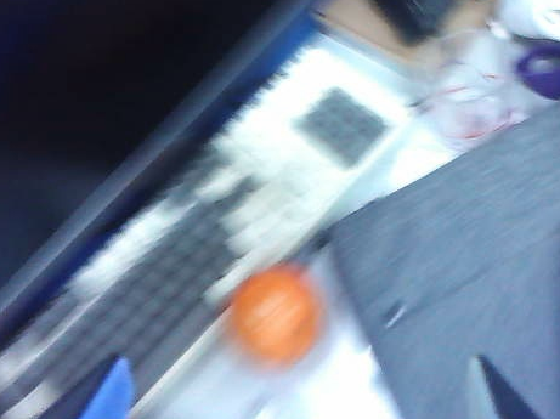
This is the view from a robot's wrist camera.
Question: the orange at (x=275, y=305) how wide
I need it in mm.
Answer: 70 millimetres

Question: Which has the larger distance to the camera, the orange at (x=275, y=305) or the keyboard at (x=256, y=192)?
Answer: the keyboard

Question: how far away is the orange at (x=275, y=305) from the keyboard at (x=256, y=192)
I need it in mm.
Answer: 122 millimetres

